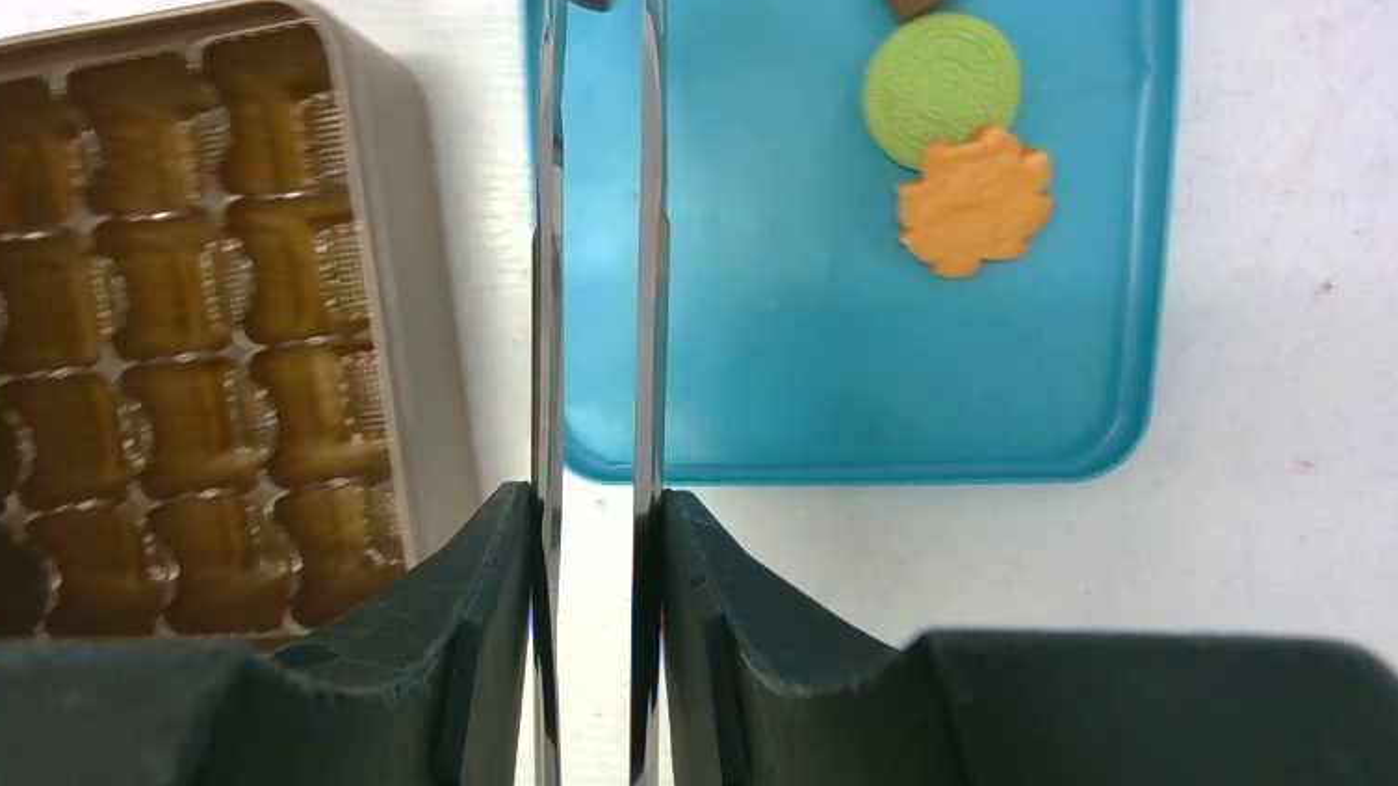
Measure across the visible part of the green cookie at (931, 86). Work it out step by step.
Actual span: about 4.4 cm
Endpoints: (865, 116), (1012, 50)
Span in pixels = sqrt((1012 - 865)^2 + (116 - 50)^2) = 161 px
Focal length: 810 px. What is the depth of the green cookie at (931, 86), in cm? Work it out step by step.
Depth = focal length * actual span / span in pixels = 810 * 4.4 / 161 = 22.1 cm
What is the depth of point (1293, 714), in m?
0.032
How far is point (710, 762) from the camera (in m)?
0.074
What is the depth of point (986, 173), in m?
0.222
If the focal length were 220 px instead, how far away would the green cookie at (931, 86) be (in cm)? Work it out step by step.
Depth = focal length * actual span / span in pixels = 220 * 4.4 / 161 = 6.0 cm
